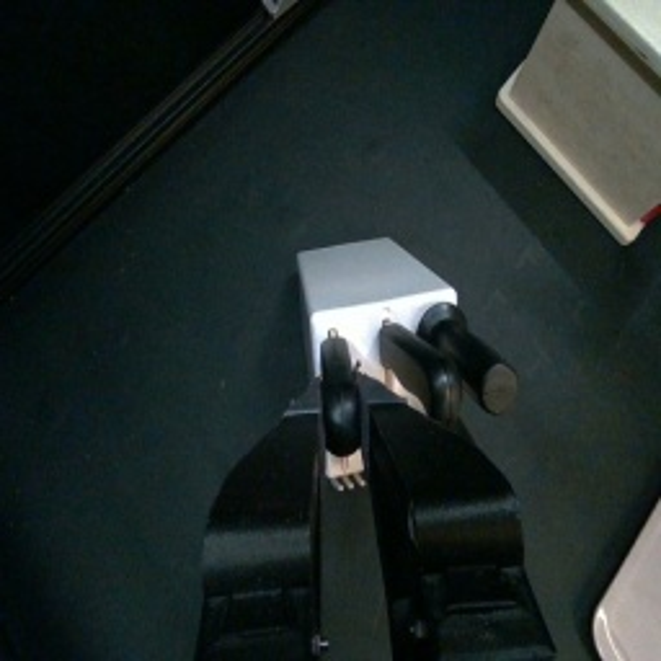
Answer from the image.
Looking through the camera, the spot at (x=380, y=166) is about 33.2 centimeters away.
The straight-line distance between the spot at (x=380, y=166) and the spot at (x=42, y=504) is 32.0 centimeters.
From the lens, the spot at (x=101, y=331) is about 31.2 centimeters away.
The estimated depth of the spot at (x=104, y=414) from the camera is 30.1 centimeters.
